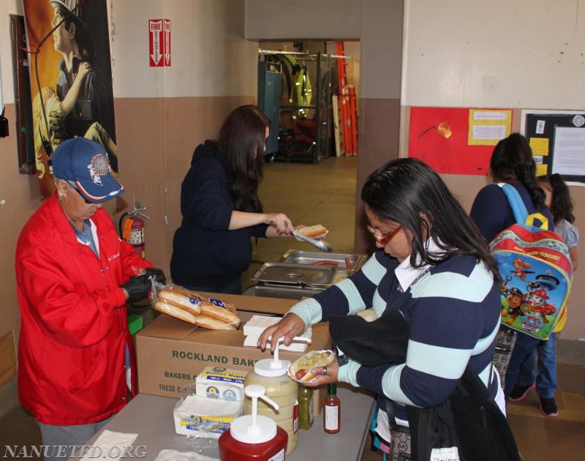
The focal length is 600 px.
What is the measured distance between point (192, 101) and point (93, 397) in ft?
12.3

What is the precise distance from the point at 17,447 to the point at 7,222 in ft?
4.19

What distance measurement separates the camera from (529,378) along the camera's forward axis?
3.85 m

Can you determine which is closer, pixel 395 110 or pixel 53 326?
pixel 53 326

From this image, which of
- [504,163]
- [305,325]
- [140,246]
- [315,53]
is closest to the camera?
[305,325]

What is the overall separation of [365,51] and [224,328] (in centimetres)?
435

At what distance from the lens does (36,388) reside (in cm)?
209

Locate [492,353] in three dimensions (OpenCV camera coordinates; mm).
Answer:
(555, 342, 1652)

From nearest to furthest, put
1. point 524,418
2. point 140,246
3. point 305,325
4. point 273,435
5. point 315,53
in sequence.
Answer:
point 273,435, point 305,325, point 524,418, point 140,246, point 315,53

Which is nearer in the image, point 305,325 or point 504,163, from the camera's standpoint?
point 305,325

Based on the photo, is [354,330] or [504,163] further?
[504,163]

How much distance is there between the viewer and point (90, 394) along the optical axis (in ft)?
6.99

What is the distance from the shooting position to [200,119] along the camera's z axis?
18.4ft

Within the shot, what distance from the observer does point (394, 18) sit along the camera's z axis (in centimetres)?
558

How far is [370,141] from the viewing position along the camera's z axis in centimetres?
573

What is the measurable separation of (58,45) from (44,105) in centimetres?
42

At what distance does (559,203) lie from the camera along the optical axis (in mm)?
3451

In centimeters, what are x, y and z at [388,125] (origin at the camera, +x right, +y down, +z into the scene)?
(91, -100, 565)

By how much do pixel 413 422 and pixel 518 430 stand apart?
2.32m

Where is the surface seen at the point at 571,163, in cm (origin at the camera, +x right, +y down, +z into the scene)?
(192, -46, 409)

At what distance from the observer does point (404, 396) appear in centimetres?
152

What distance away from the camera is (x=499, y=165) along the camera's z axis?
300 cm

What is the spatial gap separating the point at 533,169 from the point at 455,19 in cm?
158
